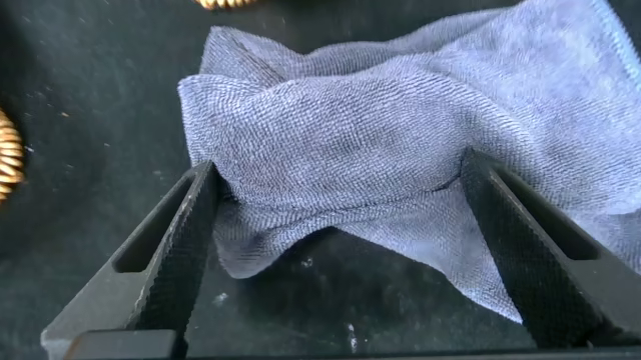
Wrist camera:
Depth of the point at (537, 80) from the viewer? Approx. 11.5 centimetres.
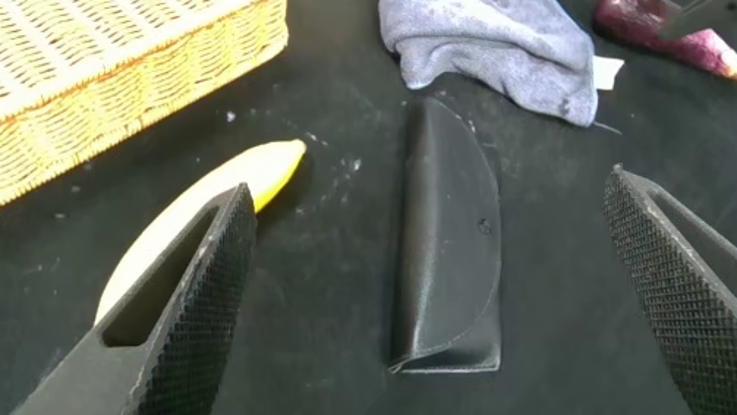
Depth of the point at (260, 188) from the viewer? Approx. 28.2 centimetres.
